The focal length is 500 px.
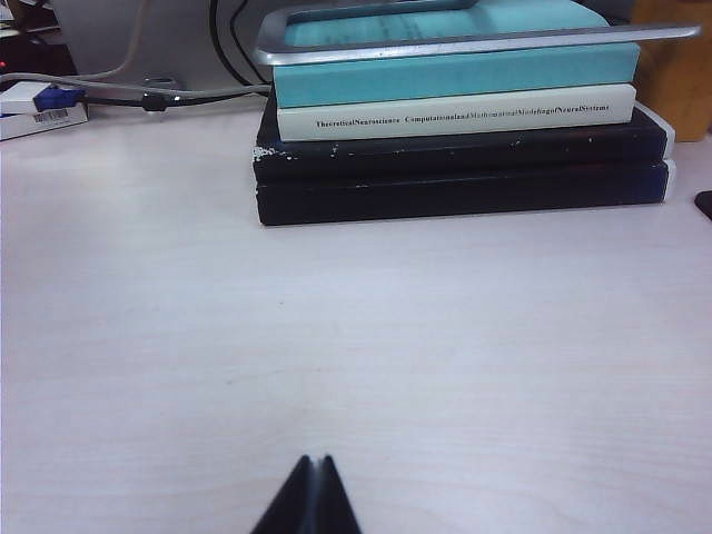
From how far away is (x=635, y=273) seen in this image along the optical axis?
1.007 ft

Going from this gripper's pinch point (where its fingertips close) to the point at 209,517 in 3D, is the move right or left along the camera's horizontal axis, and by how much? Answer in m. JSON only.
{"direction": "left", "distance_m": 0.052}

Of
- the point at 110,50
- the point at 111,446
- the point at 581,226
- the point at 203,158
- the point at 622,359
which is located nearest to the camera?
the point at 111,446

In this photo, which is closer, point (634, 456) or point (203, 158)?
point (634, 456)

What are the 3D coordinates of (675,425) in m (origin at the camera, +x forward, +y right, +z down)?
(0.224, 0.138, 0.071)

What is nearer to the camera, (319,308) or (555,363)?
(555,363)

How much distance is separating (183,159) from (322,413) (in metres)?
0.314

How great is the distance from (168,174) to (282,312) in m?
0.218

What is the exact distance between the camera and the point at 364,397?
0.799ft

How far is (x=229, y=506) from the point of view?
0.671 ft

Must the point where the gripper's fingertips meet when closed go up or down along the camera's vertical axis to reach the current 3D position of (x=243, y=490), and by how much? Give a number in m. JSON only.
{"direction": "down", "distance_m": 0.056}

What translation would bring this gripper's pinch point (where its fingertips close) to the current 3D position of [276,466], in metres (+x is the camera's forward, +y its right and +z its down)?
(0.122, -0.028, 0.049)

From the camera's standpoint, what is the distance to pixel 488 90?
0.357 meters

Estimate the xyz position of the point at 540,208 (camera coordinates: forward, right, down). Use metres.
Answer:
(0.366, 0.128, -0.041)

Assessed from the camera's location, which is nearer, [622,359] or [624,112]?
[622,359]

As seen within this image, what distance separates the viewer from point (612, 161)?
14.00 inches

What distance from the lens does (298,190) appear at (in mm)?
353

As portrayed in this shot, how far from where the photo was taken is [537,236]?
34.2cm

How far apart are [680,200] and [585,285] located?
132mm

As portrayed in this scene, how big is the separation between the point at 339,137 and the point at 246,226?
0.093 metres

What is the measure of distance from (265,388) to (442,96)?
235mm

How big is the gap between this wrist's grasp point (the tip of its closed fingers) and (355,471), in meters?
0.128

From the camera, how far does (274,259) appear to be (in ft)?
1.100

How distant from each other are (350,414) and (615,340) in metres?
0.143

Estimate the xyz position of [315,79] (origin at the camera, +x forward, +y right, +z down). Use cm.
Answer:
(34.8, -3.2, -12.7)

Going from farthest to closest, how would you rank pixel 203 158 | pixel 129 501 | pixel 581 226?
pixel 203 158 → pixel 581 226 → pixel 129 501

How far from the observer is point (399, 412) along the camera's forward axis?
236mm
